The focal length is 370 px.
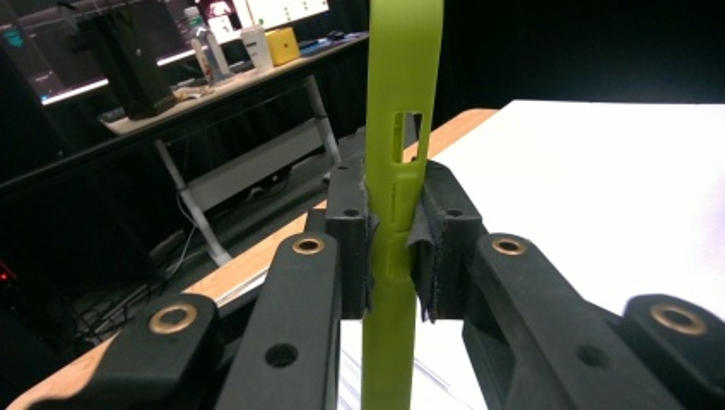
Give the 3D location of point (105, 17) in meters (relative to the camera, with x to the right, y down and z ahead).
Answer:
(-0.653, -0.476, 0.934)

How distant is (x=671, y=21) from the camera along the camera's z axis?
0.845 m

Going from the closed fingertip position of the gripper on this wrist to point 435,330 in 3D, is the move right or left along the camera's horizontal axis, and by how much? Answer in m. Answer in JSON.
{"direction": "right", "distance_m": 0.047}

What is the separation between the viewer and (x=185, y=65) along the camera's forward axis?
140.8cm

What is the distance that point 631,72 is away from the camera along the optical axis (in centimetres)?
95.9

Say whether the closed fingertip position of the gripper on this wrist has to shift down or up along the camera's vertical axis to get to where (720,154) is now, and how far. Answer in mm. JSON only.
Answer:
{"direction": "up", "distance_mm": 55}

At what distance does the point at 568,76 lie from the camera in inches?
43.47

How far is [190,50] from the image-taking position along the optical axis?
4.660 feet

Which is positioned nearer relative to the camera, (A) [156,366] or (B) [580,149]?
(A) [156,366]

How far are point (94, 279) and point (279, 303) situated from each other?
5.791 feet

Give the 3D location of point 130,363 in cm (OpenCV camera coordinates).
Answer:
(-3.4, 2.3, 5.4)

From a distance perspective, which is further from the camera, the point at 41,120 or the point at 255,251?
the point at 41,120

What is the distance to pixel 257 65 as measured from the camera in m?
1.270

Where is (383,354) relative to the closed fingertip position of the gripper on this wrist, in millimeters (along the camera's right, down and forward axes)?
(-3, 43, 1)

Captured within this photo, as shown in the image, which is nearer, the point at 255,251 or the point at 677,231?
the point at 677,231

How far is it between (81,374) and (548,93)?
1.317 metres

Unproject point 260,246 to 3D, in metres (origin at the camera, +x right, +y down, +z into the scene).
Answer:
(-0.133, 0.055, 0.488)

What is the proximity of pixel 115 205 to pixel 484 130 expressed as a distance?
4.378ft

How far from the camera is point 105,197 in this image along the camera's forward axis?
131.3 centimetres

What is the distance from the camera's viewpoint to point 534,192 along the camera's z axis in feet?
1.351

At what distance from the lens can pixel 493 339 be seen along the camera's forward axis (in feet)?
0.256

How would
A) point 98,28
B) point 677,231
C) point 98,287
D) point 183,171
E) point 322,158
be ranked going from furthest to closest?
point 322,158, point 183,171, point 98,287, point 98,28, point 677,231

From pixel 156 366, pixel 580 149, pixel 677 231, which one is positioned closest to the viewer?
pixel 156 366

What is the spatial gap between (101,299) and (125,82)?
1.100 m

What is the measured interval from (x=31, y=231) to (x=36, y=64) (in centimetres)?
63.0

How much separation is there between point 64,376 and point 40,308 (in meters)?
1.401

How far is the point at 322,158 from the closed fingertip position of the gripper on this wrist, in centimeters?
227.0
